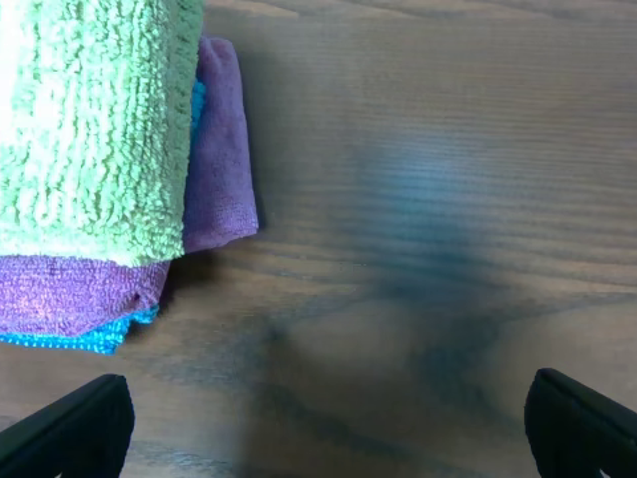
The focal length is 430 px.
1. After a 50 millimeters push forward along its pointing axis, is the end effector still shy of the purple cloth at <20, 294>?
No
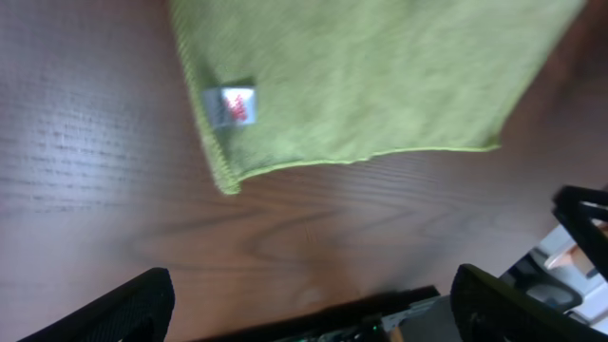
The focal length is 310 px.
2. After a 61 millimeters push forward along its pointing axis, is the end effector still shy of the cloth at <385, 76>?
Yes
